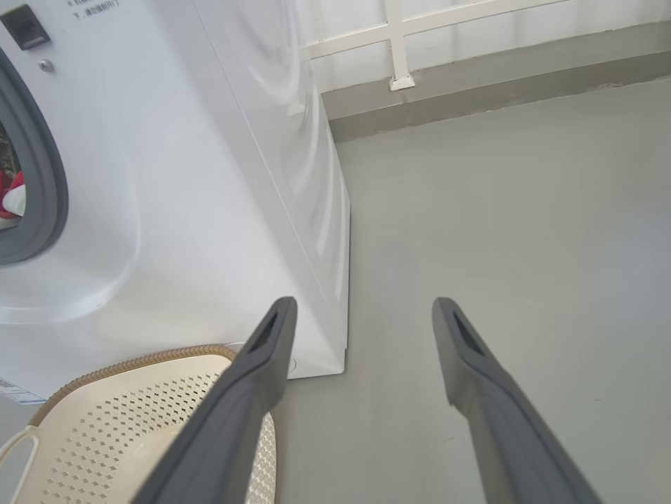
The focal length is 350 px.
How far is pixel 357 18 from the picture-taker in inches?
41.37

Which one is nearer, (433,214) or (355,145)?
(433,214)

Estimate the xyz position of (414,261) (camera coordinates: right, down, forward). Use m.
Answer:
(0.148, 0.018, 0.642)

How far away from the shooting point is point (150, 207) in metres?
0.290

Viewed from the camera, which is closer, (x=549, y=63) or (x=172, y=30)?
(x=172, y=30)

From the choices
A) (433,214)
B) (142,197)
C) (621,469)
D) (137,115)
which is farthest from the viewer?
(433,214)

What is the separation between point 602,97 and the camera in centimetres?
89.4

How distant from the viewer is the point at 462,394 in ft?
0.262

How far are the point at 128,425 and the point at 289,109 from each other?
0.494m

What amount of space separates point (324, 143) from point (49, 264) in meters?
0.435

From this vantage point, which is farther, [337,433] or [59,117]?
[337,433]

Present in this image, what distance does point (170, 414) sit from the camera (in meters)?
0.498

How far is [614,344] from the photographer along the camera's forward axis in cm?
43.2

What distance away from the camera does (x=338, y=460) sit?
0.422m

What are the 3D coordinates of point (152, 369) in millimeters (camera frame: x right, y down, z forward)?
(-237, 153, 444)

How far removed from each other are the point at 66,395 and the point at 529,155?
96.1 centimetres

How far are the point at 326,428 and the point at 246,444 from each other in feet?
1.448

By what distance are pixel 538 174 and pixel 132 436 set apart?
89.4 cm

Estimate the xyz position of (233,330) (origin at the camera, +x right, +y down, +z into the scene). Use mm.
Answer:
(-122, 93, 407)

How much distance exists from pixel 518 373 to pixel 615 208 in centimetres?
39.7

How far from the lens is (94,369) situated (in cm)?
48.7

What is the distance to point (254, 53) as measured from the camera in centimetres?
33.8

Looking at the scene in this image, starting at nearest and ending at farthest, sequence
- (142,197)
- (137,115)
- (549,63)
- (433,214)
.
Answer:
(137,115), (142,197), (433,214), (549,63)
